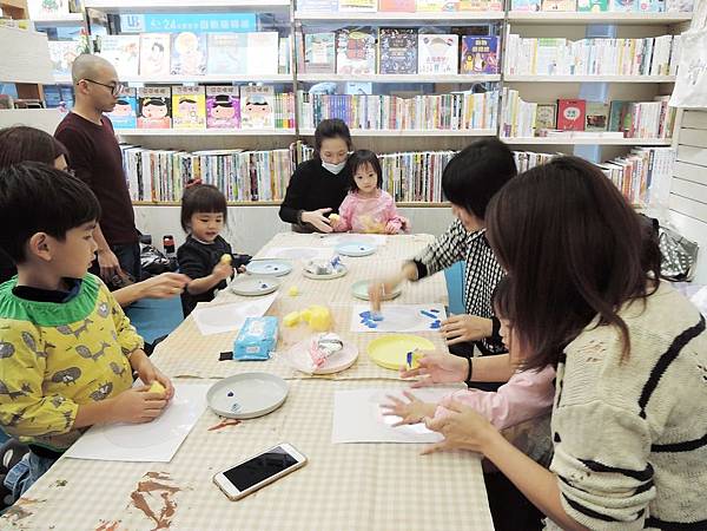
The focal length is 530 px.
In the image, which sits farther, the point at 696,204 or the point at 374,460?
the point at 696,204

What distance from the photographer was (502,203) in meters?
0.87

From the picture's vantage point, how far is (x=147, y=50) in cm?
357

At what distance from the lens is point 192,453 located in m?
1.01

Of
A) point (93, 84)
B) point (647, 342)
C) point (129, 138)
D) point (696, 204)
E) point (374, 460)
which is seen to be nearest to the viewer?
point (647, 342)

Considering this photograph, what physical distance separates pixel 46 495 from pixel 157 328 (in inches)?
91.0

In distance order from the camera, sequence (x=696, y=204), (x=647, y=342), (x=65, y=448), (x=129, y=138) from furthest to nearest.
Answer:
1. (x=129, y=138)
2. (x=696, y=204)
3. (x=65, y=448)
4. (x=647, y=342)

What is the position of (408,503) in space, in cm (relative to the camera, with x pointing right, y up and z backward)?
(9, -39, -88)

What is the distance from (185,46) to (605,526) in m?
3.66

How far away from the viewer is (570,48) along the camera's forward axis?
334cm

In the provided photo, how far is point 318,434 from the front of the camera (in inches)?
41.8

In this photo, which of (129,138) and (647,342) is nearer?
(647,342)

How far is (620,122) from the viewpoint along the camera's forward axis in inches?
143

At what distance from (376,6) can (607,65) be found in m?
1.51

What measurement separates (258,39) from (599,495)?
347 centimetres

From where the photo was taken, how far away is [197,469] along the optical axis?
97 cm

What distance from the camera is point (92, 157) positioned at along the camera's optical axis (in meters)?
2.49

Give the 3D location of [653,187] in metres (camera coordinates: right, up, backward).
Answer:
(2.02, 0.53, -3.57)

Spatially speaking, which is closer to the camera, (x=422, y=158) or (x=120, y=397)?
(x=120, y=397)

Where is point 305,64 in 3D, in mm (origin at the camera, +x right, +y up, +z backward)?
(-315, 1325, -3494)

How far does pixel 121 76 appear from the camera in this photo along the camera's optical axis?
3590 millimetres

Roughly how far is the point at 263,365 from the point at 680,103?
3.06m

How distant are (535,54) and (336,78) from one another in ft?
4.19
